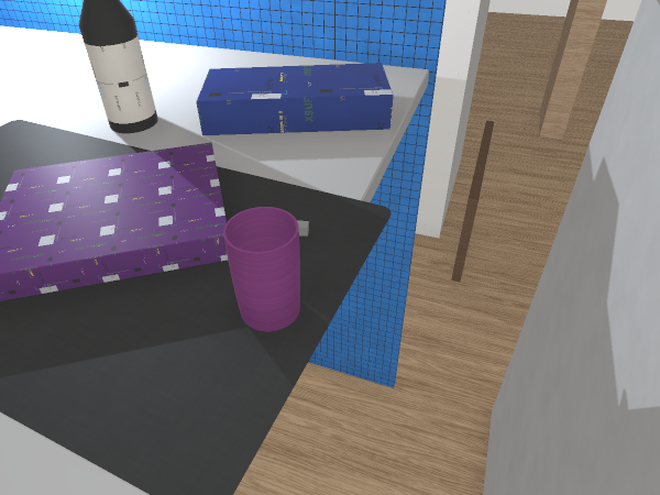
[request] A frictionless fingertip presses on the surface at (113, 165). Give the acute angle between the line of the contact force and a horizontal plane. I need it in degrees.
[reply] 90°
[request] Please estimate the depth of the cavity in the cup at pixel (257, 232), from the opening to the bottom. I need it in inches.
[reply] 3.1in
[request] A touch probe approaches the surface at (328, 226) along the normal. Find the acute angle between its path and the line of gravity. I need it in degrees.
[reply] 0°
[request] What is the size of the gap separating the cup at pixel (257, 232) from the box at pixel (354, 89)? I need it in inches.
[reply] 11.5in
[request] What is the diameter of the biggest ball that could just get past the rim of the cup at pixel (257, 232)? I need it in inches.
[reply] 2.1in
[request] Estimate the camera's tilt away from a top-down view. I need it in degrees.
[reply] 49°
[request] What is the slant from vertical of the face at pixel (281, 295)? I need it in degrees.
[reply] 2°
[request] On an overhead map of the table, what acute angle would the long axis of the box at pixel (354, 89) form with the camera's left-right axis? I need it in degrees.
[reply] 3°
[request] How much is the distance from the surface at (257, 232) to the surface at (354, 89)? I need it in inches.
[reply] 13.1in
